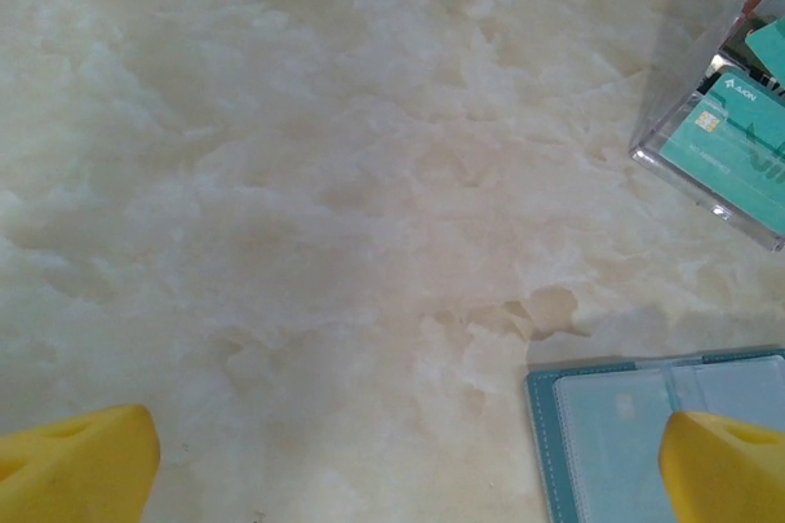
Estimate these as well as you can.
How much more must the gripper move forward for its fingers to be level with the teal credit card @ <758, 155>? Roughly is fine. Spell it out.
Twenty-one centimetres.
